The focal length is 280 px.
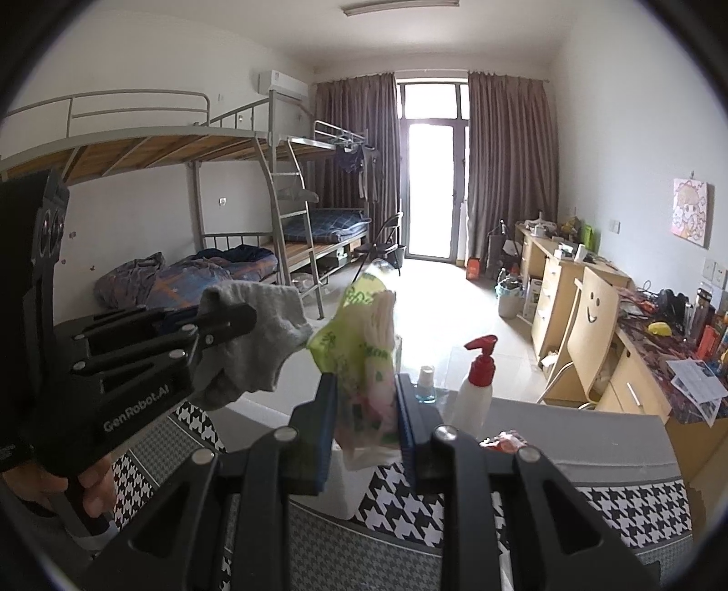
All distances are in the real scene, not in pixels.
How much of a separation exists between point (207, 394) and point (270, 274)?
178.0 cm

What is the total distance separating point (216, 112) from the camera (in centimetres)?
187.8

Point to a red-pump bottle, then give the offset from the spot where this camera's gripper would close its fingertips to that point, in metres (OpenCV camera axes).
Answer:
(473, 391), offset (0.110, 0.046, 0.130)

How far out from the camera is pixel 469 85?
236.9cm

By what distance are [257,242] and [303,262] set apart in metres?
0.642

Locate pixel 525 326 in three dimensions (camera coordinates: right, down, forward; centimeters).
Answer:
(135.3, 13.3, 205.4)

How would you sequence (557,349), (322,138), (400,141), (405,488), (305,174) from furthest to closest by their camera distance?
1. (305,174)
2. (400,141)
3. (322,138)
4. (557,349)
5. (405,488)

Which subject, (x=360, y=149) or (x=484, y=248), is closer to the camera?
(x=360, y=149)

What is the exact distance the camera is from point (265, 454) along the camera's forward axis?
0.221ft

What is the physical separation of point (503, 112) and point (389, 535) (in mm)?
3747

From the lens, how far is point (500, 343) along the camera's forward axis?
1856 mm

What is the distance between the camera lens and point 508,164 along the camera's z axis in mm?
2657

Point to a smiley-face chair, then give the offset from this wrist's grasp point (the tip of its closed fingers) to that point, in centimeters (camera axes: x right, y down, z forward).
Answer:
(591,314), offset (87.4, -2.1, 67.8)

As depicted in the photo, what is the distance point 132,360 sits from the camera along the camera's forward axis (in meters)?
0.088

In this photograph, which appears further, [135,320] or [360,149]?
[360,149]

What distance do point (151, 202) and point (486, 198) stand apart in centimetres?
343.4

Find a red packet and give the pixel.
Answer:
(505, 441)

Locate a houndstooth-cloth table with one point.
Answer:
[614,500]

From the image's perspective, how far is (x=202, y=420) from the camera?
0.369m

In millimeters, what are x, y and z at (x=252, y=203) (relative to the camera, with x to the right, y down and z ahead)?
(-1203, -1156, 2692)

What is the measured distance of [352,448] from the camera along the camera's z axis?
0.106m

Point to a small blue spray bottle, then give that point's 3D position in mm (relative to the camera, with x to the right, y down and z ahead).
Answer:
[425,387], at (73, 91, 318)
